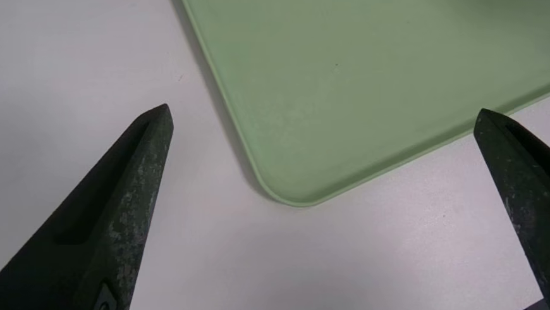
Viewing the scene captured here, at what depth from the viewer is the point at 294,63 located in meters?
0.29

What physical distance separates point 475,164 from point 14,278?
0.31 meters

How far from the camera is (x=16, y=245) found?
27.2cm

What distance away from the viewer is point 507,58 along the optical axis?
31.5 centimetres

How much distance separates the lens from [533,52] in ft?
1.04

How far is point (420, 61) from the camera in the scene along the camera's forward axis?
0.31 meters

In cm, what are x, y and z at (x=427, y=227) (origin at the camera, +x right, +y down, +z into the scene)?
(11.4, 5.4, 30.3)

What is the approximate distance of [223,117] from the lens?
29.0cm

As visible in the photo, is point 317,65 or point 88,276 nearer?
point 88,276

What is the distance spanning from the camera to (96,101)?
281 mm

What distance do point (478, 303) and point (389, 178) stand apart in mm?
117

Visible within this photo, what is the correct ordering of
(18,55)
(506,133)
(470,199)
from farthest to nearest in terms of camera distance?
(470,199) → (18,55) → (506,133)

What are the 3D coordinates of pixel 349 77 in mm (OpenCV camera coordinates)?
(56, -58, 300)

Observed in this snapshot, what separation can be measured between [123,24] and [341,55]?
0.16 m

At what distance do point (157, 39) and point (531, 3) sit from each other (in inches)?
11.84

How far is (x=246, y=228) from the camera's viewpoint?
0.945 ft

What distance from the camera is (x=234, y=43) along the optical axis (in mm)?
291

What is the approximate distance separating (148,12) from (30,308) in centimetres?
26.1

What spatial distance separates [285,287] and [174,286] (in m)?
0.07

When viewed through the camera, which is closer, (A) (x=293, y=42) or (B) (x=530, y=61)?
(A) (x=293, y=42)

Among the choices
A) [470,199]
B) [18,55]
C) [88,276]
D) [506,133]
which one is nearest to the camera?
[88,276]

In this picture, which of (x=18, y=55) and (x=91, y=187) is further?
(x=18, y=55)

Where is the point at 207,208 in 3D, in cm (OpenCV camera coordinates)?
(-4.6, 3.6, 28.6)
